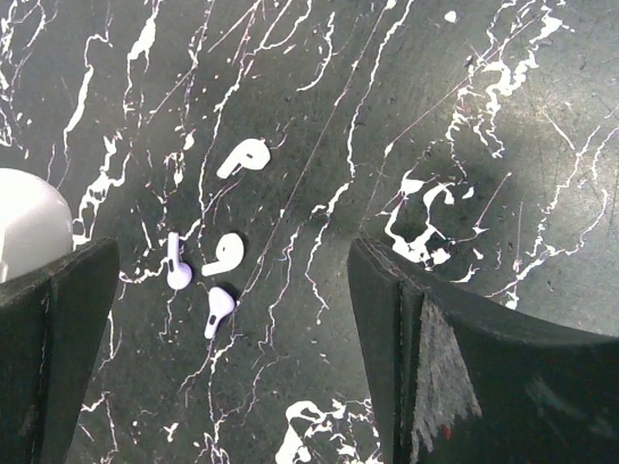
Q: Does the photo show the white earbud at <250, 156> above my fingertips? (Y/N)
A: Y
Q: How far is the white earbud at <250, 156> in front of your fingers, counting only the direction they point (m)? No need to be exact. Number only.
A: 0.08
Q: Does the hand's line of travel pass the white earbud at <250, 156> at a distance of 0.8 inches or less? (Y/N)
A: N
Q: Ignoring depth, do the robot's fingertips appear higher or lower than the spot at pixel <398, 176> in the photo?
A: lower
